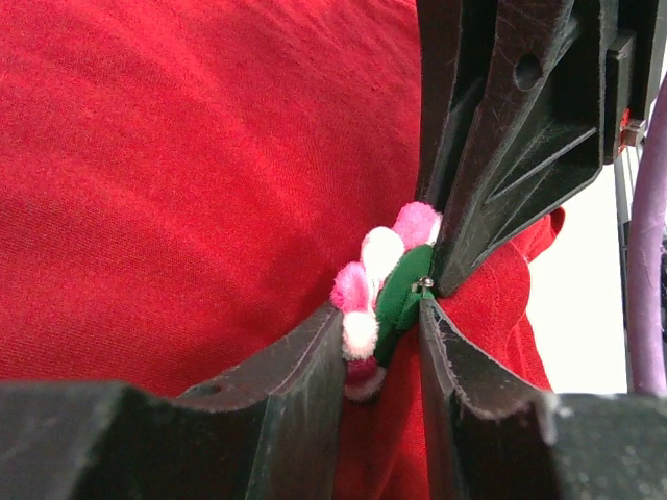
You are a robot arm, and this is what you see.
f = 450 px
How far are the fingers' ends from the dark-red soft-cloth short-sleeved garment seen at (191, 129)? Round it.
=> Something like 9 cm.
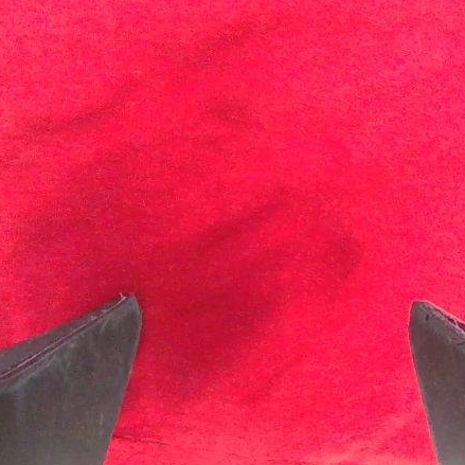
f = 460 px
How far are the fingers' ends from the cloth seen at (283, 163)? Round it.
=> Something like 5 cm.
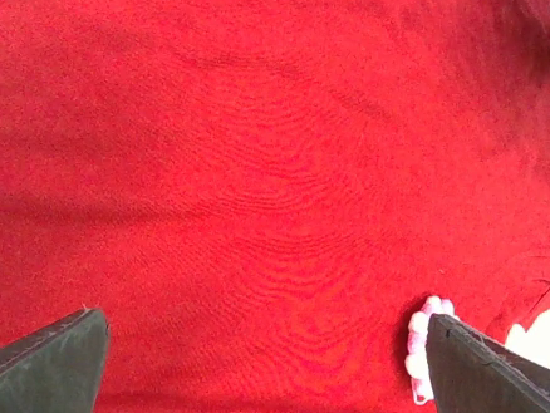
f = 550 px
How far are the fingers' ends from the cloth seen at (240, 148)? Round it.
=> Something like 14 cm.
